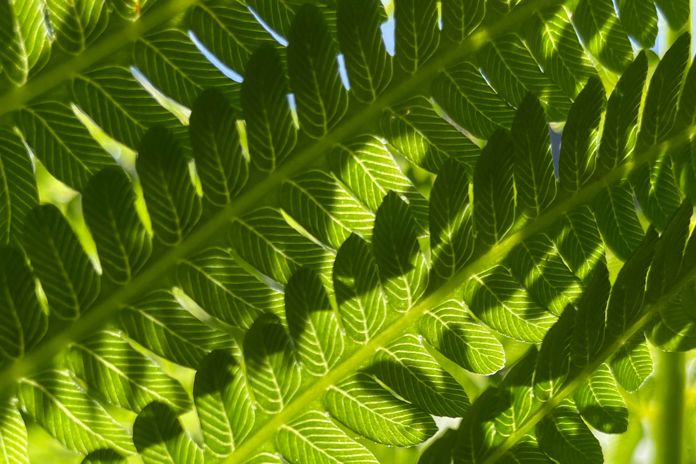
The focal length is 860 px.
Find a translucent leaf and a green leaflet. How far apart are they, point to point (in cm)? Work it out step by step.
Translucent leaf: pixel (124, 373), depth ≈ 10.3 cm
Green leaflet: pixel (267, 110), depth ≈ 10.1 cm
Offset across the image ≈ 3.6 cm
Depth offset = 10.3 - 10.1 = 0.2 cm
Total distance = √(offset across the image² + depth offset²) = √(3.6² + 0.2²) = 3.6 cm
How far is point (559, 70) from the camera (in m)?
0.117
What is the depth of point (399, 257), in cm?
10.4
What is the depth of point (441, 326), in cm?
10.8
